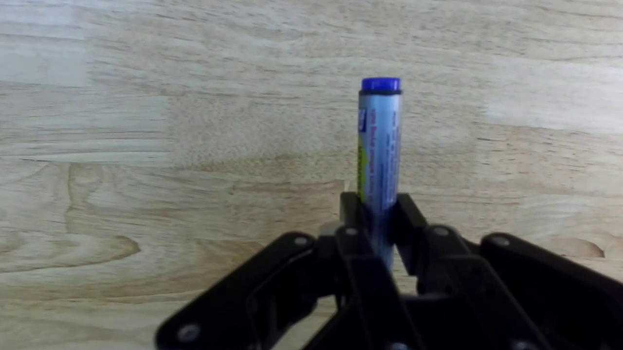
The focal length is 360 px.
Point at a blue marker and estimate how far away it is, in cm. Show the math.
Pixel: (379, 94)
Edge pixels: (357, 172), (398, 173)
Size in pixels = sqrt((398 - 357)**2 + (173 - 172)**2) = 41 px
Actual size ~ 1.8 cm
Depth = focal length * actual size / size in pixels = 360 * 1.8 / 41 = 15.8 cm
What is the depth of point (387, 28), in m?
0.257
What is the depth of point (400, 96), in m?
0.151
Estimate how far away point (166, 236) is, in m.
0.265
